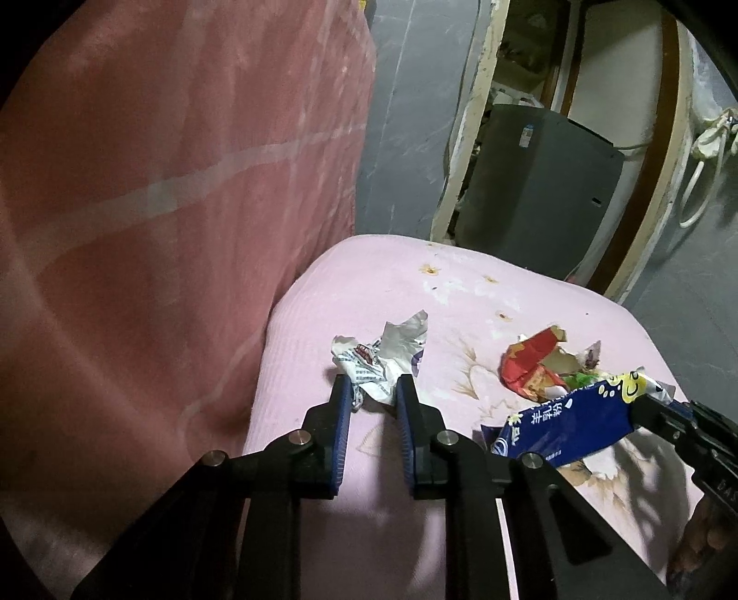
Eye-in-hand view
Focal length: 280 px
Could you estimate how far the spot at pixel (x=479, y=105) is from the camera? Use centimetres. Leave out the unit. 45.7
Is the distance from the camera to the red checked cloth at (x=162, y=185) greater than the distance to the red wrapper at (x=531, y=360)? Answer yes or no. no
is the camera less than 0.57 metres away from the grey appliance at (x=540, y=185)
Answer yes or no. no
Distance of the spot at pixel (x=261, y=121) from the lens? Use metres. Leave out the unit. 0.086
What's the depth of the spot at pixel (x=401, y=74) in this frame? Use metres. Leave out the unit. 0.418
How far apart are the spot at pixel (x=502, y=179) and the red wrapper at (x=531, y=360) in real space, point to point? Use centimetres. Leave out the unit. 114.8
